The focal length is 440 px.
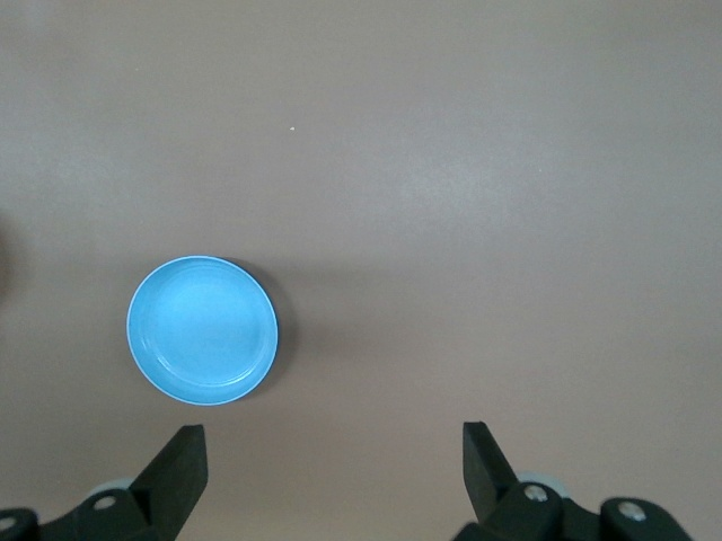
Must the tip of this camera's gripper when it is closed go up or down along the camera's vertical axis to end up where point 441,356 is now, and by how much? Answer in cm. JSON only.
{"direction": "down", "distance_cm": 5.1}

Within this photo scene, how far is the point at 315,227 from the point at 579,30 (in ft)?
1.30

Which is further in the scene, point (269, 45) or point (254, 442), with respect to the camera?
point (254, 442)

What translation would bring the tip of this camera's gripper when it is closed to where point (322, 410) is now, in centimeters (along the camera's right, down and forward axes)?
(-4.6, 12.7, 42.5)

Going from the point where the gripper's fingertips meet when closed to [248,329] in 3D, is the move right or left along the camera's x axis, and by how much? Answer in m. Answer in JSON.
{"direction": "left", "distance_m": 0.140}

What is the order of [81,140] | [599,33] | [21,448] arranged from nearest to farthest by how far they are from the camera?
1. [599,33]
2. [81,140]
3. [21,448]

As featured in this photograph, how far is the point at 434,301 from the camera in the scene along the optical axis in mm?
565

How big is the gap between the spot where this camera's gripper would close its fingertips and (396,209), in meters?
0.41

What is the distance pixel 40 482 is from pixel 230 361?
1.128 feet

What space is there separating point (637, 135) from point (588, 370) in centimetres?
30.1

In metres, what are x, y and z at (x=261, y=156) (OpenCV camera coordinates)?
(-0.129, -0.147, 0.550)

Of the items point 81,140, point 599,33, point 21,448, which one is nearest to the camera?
point 599,33

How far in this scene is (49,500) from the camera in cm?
62.2

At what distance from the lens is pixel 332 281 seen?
566 millimetres

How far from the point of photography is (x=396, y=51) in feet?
1.73

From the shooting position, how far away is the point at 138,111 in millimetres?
548

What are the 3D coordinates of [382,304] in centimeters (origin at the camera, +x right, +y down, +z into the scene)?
(2.5, 4.2, 56.7)

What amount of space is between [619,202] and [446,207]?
216 mm

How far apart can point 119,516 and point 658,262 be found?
624 millimetres

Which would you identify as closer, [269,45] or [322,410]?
[269,45]

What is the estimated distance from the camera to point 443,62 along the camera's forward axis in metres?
0.53

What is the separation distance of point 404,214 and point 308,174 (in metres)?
0.13

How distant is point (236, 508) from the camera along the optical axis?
612 millimetres

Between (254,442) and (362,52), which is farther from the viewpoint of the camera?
(254,442)

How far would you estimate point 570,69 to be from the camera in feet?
1.72

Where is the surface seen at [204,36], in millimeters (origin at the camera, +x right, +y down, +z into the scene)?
(-196, -291, 534)

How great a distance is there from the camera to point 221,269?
0.56m
